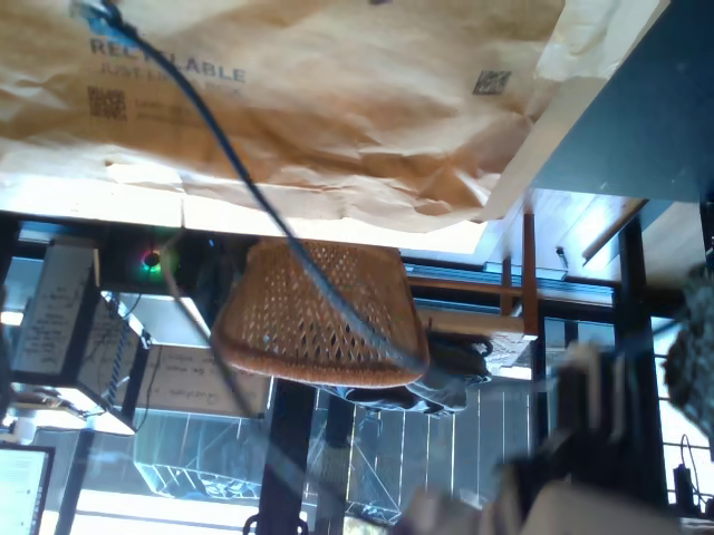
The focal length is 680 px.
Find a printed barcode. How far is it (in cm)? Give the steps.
Position in the image: (107, 103)
Edge pixels: (89, 100), (125, 106)
Span in the image = √((125 - 89)² + (106 - 100)²) = 36 px
Physical span ≈ 2.3 cm
Depth = focal length · physical span / span in the image = 680 · 2.3 / 36 = 43.4 cm
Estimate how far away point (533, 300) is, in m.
2.043
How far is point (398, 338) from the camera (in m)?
1.547
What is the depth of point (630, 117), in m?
0.448
